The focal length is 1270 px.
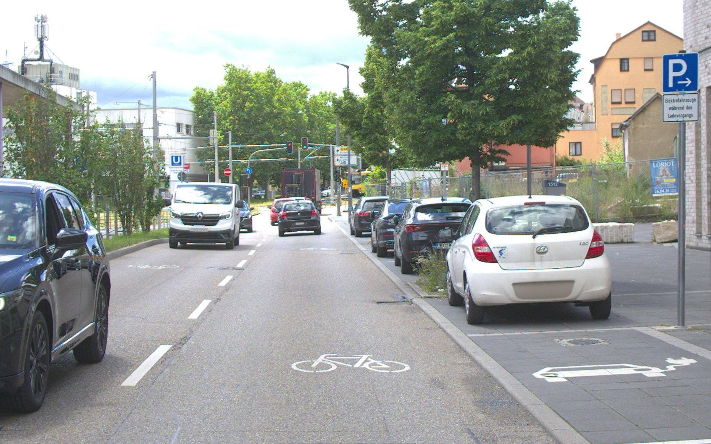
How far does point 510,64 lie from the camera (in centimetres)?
1857

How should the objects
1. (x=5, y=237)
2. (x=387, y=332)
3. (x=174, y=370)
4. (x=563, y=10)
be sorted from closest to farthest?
(x=5, y=237)
(x=174, y=370)
(x=387, y=332)
(x=563, y=10)

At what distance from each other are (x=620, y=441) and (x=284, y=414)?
2.48 metres

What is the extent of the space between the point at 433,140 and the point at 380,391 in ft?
33.0

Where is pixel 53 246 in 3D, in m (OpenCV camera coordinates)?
(-2.34, 0.23, 9.91)

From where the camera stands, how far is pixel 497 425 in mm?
8869

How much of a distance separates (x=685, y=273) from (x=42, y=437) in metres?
15.7

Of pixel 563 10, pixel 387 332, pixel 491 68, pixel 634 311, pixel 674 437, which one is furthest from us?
pixel 563 10

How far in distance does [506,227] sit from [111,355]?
19.1ft

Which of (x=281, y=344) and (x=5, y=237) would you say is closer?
(x=5, y=237)

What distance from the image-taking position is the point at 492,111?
19.0 meters

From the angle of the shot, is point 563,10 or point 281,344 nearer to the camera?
point 281,344

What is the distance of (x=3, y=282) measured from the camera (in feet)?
28.5

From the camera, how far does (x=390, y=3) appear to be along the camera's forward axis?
20185 mm

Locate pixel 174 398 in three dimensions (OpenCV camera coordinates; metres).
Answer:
(-1.38, 1.38, 9.75)

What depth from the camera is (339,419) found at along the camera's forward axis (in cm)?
891

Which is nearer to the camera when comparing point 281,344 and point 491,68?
point 281,344

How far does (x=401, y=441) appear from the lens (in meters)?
8.27

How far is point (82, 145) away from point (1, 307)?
23.2 meters

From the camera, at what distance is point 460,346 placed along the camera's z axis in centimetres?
1327

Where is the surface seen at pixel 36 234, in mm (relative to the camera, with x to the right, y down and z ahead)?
(-2932, 160, 11762)

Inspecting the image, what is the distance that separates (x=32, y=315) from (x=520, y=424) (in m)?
3.45

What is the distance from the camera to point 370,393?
33.4ft
